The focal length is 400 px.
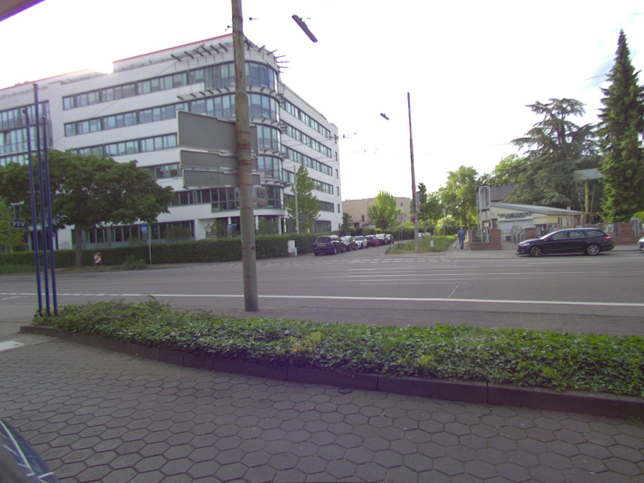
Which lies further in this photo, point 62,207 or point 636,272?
point 62,207

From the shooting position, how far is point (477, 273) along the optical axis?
1534 cm

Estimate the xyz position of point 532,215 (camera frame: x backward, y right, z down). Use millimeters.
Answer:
(-40342, 21404, -2621)

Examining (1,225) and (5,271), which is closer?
(5,271)

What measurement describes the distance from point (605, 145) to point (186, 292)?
137 feet

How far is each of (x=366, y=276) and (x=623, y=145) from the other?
1359 inches

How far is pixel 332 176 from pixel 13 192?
1850 inches

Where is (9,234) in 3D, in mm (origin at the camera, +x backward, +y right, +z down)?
(-43590, -33326, -696)

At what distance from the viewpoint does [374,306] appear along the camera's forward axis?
9845 mm

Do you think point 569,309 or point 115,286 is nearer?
point 569,309

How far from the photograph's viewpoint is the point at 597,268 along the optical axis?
1429 centimetres

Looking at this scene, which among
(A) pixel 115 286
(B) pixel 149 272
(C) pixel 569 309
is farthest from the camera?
(B) pixel 149 272

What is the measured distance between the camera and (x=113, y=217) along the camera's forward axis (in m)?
29.8

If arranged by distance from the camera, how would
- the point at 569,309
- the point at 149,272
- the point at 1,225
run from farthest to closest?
the point at 1,225
the point at 149,272
the point at 569,309

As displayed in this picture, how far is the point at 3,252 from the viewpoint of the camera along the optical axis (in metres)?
50.7

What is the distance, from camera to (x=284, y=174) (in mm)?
52658

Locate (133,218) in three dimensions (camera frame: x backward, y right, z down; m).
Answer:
(-30.81, -14.30, -1.67)

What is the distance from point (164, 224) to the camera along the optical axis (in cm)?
4427

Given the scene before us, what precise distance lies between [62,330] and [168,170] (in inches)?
1571

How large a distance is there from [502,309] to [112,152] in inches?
1909

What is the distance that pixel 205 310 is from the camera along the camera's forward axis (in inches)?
404

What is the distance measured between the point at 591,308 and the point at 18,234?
52.6 metres

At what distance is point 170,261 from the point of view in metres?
34.4
